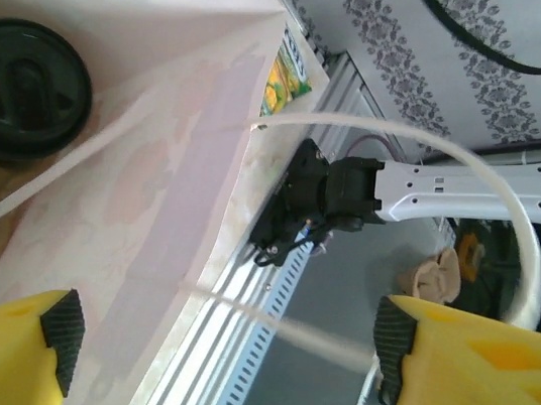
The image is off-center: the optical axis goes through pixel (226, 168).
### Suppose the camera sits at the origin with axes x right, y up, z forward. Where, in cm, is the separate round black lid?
(-12.7, 4.6, 23.6)

